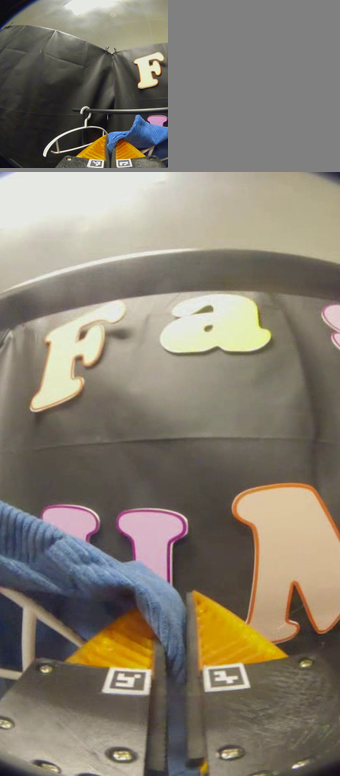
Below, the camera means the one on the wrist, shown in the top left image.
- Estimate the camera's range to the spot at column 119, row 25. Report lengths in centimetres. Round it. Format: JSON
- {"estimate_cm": 137}
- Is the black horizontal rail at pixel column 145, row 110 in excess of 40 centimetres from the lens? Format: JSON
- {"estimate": false}
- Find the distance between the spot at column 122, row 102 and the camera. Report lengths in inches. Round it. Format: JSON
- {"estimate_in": 24}
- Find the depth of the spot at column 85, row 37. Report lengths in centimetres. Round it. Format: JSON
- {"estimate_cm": 168}
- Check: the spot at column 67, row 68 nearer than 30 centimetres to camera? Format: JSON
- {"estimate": false}
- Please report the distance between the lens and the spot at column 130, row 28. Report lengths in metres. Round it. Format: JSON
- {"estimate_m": 1.33}
